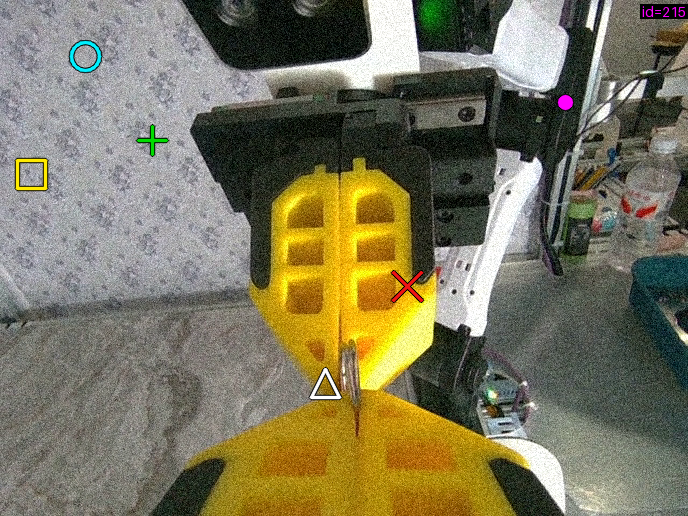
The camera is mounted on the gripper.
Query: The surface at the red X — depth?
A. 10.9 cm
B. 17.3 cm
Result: A.
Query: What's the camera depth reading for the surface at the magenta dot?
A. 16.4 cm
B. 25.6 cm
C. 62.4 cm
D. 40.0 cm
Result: D.
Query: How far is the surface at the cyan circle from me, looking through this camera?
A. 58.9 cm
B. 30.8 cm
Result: A.
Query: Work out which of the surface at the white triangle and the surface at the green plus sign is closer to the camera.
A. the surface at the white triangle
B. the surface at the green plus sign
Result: A.
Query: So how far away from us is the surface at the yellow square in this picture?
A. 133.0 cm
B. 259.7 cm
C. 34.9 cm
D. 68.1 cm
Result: D.
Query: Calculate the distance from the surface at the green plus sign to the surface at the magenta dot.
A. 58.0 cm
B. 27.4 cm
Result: A.
